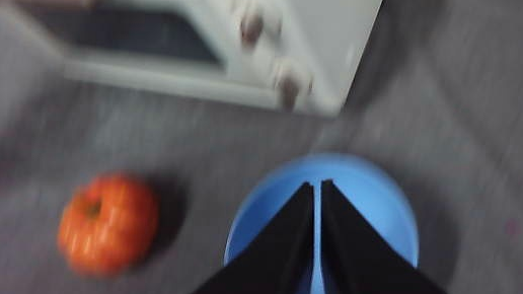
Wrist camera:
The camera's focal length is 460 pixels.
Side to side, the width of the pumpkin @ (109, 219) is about 7.6 centimeters.
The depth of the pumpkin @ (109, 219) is 36.8 centimeters.
